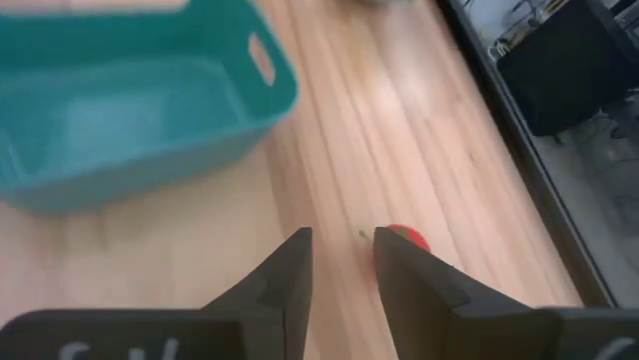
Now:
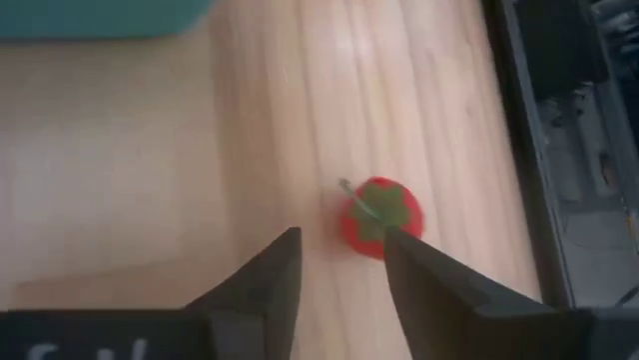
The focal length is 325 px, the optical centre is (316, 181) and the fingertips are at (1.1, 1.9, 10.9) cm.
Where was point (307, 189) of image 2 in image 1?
[342, 243]
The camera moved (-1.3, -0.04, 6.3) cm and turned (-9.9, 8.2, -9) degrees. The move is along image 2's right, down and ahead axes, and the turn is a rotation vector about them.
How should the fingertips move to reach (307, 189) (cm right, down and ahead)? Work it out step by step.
In image 1: (342, 243)
Lens distortion: small
Without the rotation = (342, 243) rotated by (9.9, -8.2, 9) degrees = (290, 186)
Shift in x = 290 - 307 = -17 px
Pixels from centre = 290 - 316 = -26 px
Depth = (focal length × move right - pixels from centre × move ahead) / shift = (325 × (-1.3) - (-26) × 6.3) / (-17) = (-422.5 - (-163.8)) / (-17) = -258.7 / (-17) = 15.2 cm
Right of the camera = (x - centre x) × depth / focal length = (307 - 316) × 15.2 / 325 = -0.4 cm
Down from the camera = (y - centre y) × depth / focal length = (189 - 181) × 15.2 / 325 = 0.4 cm
Offset = (right, down, depth) - fingertips = (-0.4, 0.4, 15.2) - (1.1, 1.9, 10.9) = (-1.5, -1.5, 4.3) cm
Is that point where the fingertips would close? no
